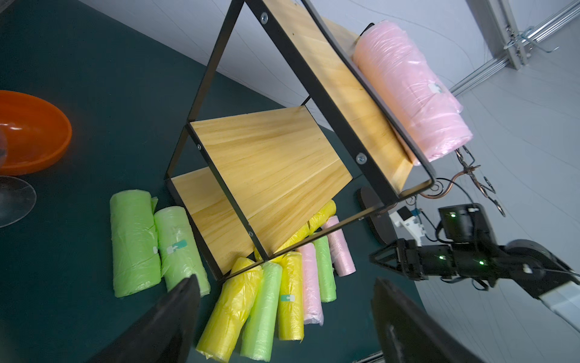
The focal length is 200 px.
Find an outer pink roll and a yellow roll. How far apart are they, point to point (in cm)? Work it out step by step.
Outer pink roll: at (341, 256), depth ≈ 52.5 cm
Yellow roll: at (234, 304), depth ≈ 31.8 cm
Offset across the image ≈ 22.4 cm
Depth offset = 52.5 - 31.8 = 20.7 cm
Distance = sqrt(offset across the image^2 + depth offset^2) = sqrt(22.4^2 + 20.7^2) = 30.5 cm
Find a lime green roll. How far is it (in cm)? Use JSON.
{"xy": [133, 232], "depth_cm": 28.6}
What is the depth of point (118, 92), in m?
0.412
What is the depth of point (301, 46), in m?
0.162
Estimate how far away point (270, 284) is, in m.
0.371
